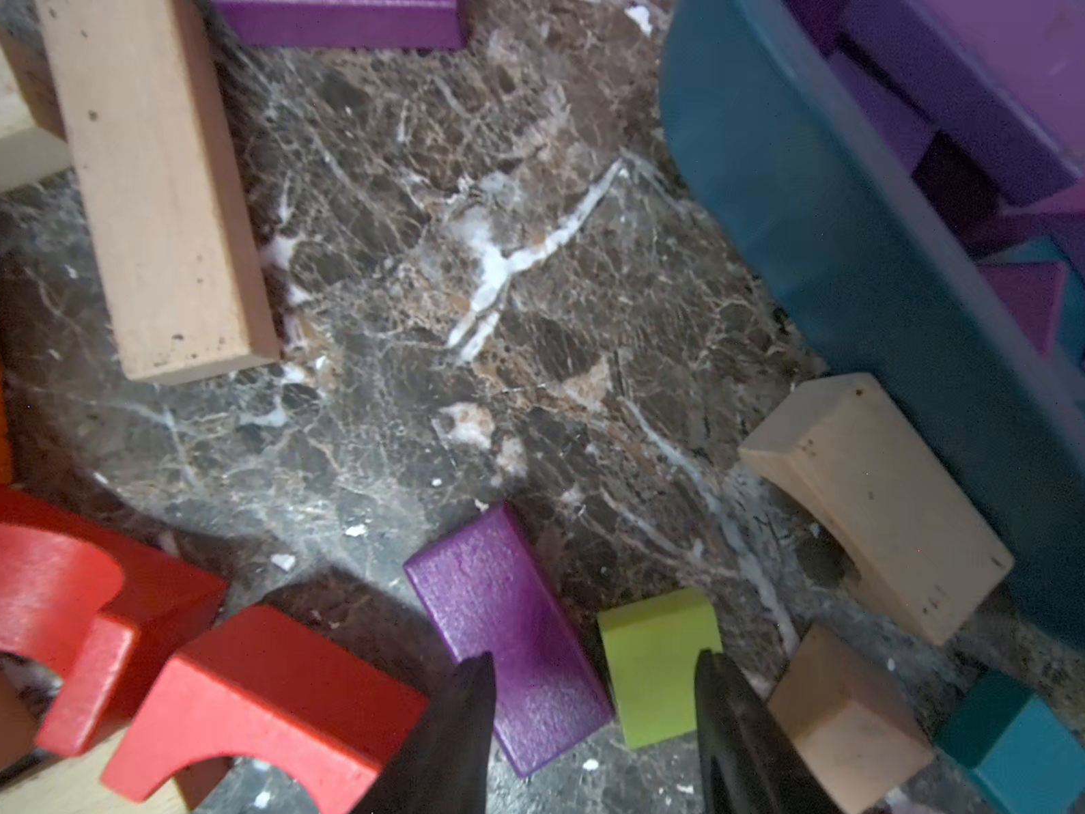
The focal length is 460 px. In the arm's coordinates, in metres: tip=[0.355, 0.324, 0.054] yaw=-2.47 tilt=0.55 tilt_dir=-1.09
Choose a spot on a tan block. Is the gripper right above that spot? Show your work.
Tan block: pixel (837, 704)
Spot straight below the gripper: (580, 638)
Gap right in the picture ≈ 0.065 m
Gap up in the picture ≈ -0.015 m
Picture right, in the arm's axes = (cos(yaw), sin(yaw)) = (cos(-2.47), sin(-2.47)) = (-0.783, -0.622)
Picture up, in the arm's axes = (-sin(yaw), cos(yaw)) = (0.622, -0.783)
Move = gap right * picture right + gap up * picture up = 0.065 * (-0.783, -0.622) + (-0.015) * (0.622, -0.783) = (-0.060, -0.029) m
Target = tip + move = (0.355, 0.324) + (-0.060, -0.029) = (0.295, 0.295) m
Length of the move = sqrt((-0.060)^2 + (-0.029)^2) = 0.067 m
Lined up (within 0.02 m)? 0.067 >= 0.02, so no
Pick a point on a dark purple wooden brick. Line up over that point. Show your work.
Dark purple wooden brick: pixel (1028, 78)
Spot straight below the gripper: (580, 638)
Gap right in the picture ≈ 0.088 m
Gap up in the picture ≈ 0.116 m
Picture right, in the arm's axes = (cos(yaw), sin(yaw)) = (cos(-2.47), sin(-2.47)) = (-0.783, -0.622)
Picture up, in the arm's axes = (-sin(yaw), cos(yaw)) = (0.622, -0.783)
Move = gap right * picture right + gap up * picture up = 0.088 * (-0.783, -0.622) + 0.116 * (0.622, -0.783) = (0.003, -0.146) m
Target = tip + move = (0.355, 0.324) + (0.003, -0.146) = (0.358, 0.178) m
Length of the move = sqrt(0.003^2 + (-0.146)^2) = 0.146 m
Lined up to begin with (within 0.02 m)? 0.146 >= 0.02, so no
